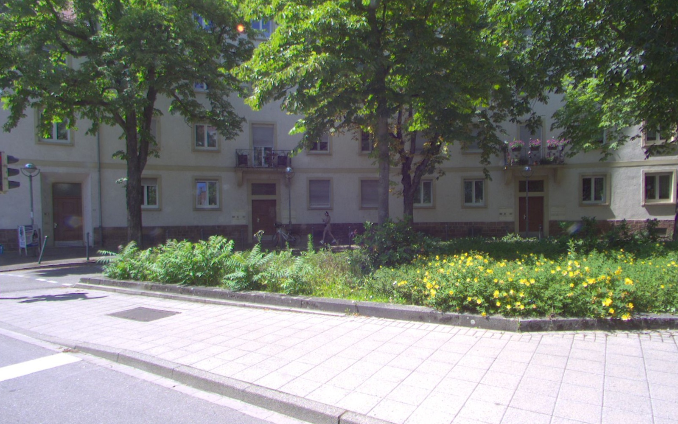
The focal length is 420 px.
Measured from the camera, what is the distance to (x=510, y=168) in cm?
2290

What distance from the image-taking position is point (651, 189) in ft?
84.6

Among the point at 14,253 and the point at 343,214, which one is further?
the point at 343,214

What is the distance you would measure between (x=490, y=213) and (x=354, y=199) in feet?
25.9

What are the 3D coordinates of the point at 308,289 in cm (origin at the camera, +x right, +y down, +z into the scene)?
(-52, 130, 721)

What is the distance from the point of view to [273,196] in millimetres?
23596

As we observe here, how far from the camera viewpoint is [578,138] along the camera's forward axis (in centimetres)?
1877

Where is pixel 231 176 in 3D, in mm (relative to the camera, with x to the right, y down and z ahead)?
(-5916, -1857, 23045)

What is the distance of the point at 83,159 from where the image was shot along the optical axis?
20.5 meters

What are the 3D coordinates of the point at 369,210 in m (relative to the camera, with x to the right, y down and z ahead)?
(1.78, -0.10, 24.29)

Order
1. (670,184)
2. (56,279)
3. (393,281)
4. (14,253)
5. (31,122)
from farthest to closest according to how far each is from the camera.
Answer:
1. (670,184)
2. (31,122)
3. (14,253)
4. (56,279)
5. (393,281)

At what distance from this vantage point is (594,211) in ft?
74.3

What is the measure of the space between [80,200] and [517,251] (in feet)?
68.3

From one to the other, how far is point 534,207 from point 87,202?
23.8m

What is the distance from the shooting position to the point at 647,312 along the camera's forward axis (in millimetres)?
4854

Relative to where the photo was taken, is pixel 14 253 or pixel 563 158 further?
pixel 563 158

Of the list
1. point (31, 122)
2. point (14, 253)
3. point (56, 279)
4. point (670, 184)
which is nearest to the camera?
point (56, 279)

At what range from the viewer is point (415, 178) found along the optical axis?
20.5 meters

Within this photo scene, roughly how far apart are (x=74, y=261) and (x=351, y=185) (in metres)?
14.0

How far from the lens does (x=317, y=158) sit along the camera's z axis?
24051 millimetres

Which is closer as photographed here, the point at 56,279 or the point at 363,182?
the point at 56,279

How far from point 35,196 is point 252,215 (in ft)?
32.9

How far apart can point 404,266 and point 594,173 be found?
68.6ft
